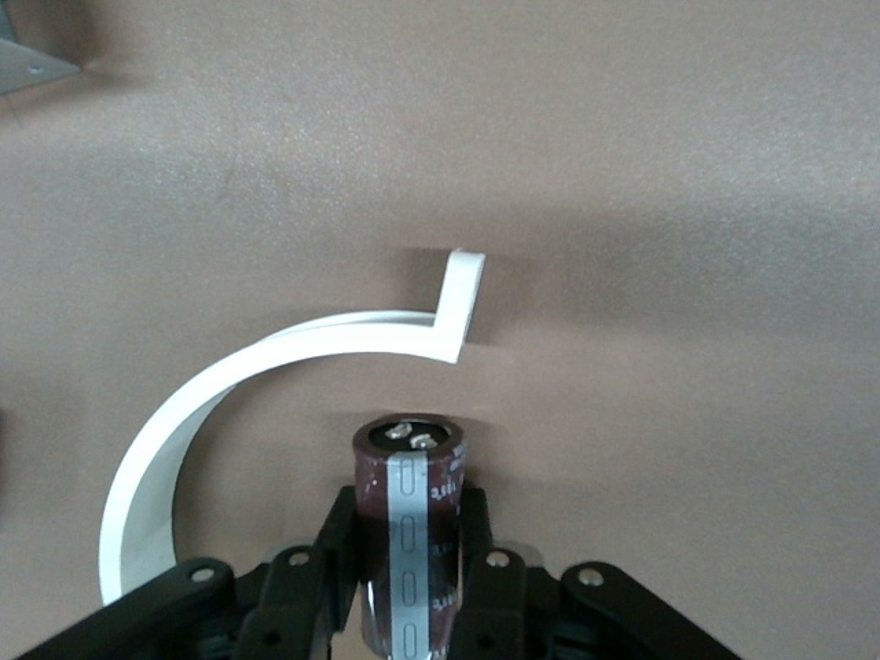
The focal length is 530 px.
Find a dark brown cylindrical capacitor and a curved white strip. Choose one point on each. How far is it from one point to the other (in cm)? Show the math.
Dark brown cylindrical capacitor: pixel (407, 454), depth ≈ 12.9 cm
Curved white strip: pixel (135, 550), depth ≈ 15.4 cm
Difference in the image plane ≈ 8.8 cm
Depth difference = 15.4 - 12.9 = 2.5 cm
Total distance = √(difference in the image plane² + depth difference²) = √(8.8² + 2.5²) = 9.1 cm
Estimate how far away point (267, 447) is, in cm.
16.2
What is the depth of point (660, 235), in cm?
13.8
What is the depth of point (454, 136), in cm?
13.7
